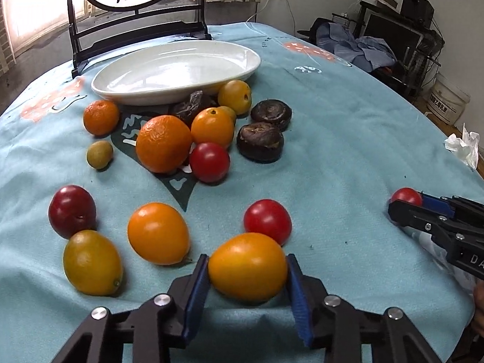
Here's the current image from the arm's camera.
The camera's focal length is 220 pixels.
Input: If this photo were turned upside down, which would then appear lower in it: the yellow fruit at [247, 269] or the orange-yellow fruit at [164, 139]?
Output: the orange-yellow fruit
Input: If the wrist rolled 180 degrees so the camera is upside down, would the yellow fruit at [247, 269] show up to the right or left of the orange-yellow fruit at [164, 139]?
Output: left
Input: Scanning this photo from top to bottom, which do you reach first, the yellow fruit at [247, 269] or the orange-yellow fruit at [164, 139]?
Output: the orange-yellow fruit
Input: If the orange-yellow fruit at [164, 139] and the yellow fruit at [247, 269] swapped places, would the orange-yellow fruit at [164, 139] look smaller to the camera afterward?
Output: no
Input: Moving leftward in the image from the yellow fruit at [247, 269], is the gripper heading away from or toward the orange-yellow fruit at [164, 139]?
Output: toward
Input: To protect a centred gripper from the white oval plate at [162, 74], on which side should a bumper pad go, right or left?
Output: left
